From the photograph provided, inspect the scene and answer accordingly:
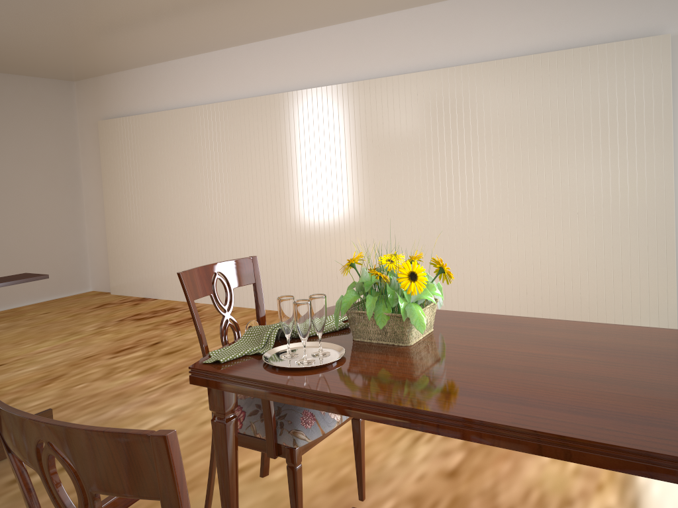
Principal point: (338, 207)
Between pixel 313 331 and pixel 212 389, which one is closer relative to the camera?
pixel 212 389

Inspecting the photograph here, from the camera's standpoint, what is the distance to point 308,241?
200 inches

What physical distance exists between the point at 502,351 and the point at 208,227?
4.64 meters

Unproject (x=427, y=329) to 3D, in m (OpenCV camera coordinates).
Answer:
(0.24, 0.34, 1.60)

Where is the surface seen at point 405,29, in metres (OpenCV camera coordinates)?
(0.51, -1.38, 4.53)

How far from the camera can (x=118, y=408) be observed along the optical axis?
10.4ft

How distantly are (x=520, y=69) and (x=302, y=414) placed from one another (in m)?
3.18

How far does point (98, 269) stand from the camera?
6802 mm

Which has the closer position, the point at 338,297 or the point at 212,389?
the point at 212,389

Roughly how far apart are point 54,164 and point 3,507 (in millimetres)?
4988

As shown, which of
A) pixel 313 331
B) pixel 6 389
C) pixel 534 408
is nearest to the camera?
pixel 534 408

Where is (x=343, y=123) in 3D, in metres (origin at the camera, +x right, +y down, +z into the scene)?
(0.04, -0.69, 4.81)

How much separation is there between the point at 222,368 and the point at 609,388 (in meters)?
0.83

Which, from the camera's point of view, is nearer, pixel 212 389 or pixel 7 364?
pixel 212 389

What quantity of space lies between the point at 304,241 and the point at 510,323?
11.7 feet

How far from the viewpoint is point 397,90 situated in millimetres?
4526

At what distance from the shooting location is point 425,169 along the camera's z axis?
14.6 ft

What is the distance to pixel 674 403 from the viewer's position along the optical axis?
104cm

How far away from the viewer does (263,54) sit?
528cm

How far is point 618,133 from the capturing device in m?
3.73

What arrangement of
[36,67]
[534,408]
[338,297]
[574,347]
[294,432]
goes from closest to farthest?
[534,408] → [574,347] → [294,432] → [338,297] → [36,67]

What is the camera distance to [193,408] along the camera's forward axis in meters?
3.13

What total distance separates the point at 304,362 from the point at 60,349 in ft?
12.3
